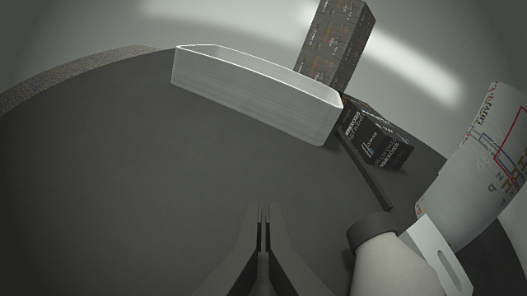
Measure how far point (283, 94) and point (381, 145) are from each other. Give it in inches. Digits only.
5.4

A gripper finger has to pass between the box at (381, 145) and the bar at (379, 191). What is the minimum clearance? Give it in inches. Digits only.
0.7

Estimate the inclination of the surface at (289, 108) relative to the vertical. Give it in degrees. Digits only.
0

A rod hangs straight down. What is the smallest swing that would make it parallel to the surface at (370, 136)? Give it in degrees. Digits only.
0

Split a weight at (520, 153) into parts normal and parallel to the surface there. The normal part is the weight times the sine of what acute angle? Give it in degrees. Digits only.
0

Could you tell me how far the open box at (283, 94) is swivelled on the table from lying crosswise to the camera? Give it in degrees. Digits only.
18

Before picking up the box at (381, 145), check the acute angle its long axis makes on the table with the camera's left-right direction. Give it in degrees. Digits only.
85

